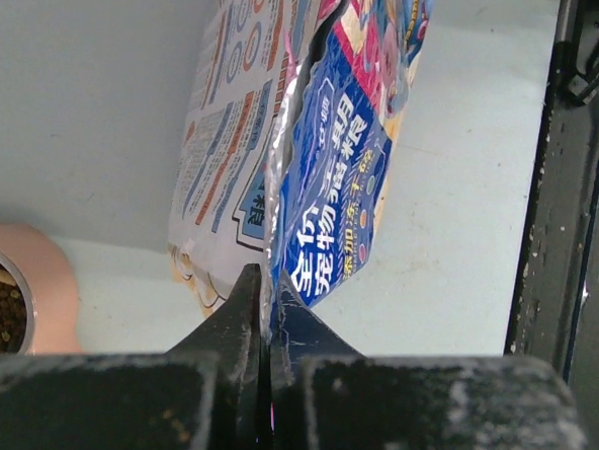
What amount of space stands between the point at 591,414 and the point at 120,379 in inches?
21.58

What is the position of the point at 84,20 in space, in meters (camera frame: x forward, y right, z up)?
(0.395, -0.203, 0.193)

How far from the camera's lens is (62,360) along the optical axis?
0.033 m

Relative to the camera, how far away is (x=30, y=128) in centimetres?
39.2

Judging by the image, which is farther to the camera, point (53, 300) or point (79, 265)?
point (79, 265)

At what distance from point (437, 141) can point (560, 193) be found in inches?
5.31

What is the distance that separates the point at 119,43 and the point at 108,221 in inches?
6.65

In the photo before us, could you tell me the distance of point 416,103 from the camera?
0.432 m

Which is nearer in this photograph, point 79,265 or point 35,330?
point 35,330

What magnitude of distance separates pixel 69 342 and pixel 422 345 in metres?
0.336

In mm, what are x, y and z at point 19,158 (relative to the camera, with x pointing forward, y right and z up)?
(391, -263, 62)

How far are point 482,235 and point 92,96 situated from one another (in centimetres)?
40.1

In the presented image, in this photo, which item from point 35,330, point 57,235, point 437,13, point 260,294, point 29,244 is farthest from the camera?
point 437,13

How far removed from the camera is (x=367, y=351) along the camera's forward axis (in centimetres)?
43.1

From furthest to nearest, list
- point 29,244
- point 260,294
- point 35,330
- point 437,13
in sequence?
point 437,13 → point 29,244 → point 35,330 → point 260,294

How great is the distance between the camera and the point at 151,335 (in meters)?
0.407

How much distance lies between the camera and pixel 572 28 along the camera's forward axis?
446 millimetres

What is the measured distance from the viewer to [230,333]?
8.7cm

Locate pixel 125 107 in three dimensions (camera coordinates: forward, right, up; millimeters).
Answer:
(401, -165, 111)

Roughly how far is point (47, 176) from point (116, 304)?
13.7cm

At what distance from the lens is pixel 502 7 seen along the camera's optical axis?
0.441m

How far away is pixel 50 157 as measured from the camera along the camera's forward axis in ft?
1.293

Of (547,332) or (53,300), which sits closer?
(53,300)
